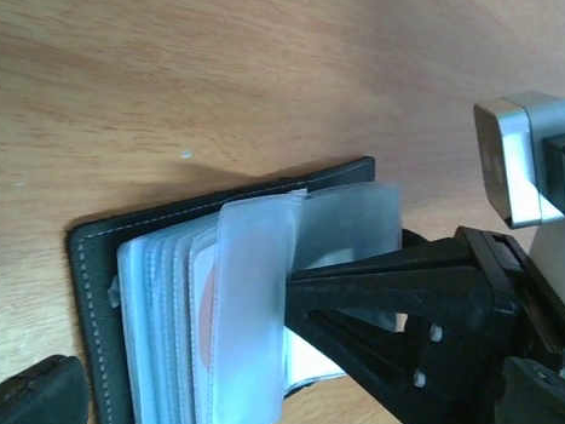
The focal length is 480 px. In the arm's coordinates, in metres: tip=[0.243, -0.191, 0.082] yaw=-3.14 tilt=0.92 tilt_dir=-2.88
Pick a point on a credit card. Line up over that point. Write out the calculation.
Credit card: at (205, 286)
Spot straight below the gripper: (107, 294)
Gap right in the image ~ 0.028 m
Gap up in the image ~ -0.004 m
Image right, in the arm's axes = (cos(yaw), sin(yaw)) = (cos(-3.14), sin(-3.14)) = (-1.000, -0.002)
Image up, in the arm's axes = (-sin(yaw), cos(yaw)) = (0.002, -1.000)
Move = gap right * image right + gap up * image up = 0.028 * (-1.000, -0.002) + (-0.004) * (0.002, -1.000) = (-0.028, 0.004) m
Target = tip + move = (0.243, -0.191) + (-0.028, 0.004) = (0.215, -0.187) m
Distance to move = sqrt((-0.028)**2 + 0.004**2) = 0.028 m
Lined up before moving (within 0.02 m)? 0.028 >= 0.02, so no
